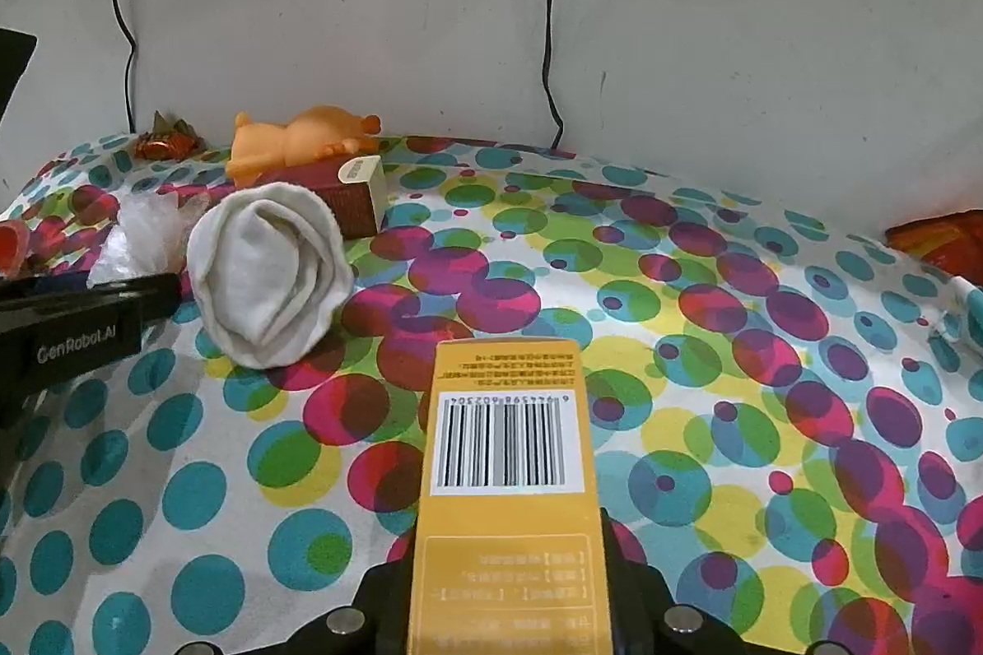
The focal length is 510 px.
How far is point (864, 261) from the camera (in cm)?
21.4
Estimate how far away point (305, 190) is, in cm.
14.0
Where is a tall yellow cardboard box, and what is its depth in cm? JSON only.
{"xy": [510, 578], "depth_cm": 7.2}
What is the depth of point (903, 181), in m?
0.200
